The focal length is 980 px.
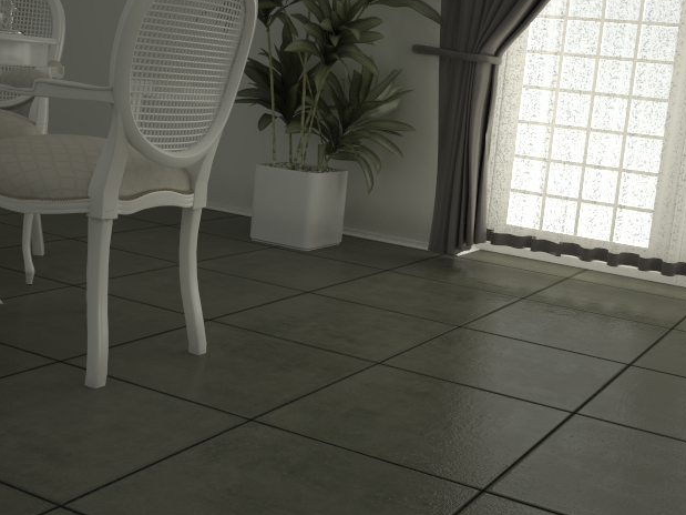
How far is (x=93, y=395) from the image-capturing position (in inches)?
93.8

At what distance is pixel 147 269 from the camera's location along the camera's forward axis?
3.78 meters

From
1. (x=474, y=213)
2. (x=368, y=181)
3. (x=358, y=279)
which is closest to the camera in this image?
(x=358, y=279)

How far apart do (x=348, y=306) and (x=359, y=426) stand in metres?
1.17

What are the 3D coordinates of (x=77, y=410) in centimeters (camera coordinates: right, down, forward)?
(-61, 35, 228)

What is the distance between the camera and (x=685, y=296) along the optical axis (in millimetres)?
4180

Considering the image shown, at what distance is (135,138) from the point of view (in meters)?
2.35

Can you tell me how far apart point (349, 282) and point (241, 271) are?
16.9 inches

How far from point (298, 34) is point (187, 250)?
2550 millimetres

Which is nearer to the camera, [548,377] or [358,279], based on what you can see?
[548,377]

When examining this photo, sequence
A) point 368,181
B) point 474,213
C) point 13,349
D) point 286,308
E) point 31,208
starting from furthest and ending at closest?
1. point 368,181
2. point 474,213
3. point 286,308
4. point 13,349
5. point 31,208

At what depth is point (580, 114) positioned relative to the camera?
4227 mm

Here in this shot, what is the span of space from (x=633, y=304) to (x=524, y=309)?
0.55m

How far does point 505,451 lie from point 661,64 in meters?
2.42

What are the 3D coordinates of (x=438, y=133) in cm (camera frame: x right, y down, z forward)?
(44, -57, 449)

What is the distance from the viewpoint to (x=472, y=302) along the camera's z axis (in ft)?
12.2

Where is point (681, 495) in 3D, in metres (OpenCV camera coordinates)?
(0.72, 0.51, 2.09)

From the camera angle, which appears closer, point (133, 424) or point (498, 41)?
point (133, 424)

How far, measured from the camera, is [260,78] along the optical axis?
468 centimetres

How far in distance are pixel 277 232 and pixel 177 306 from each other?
127cm

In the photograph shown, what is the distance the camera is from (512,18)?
4.07 metres

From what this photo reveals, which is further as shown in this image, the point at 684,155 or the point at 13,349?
the point at 684,155

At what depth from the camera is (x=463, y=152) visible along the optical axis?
4236 mm
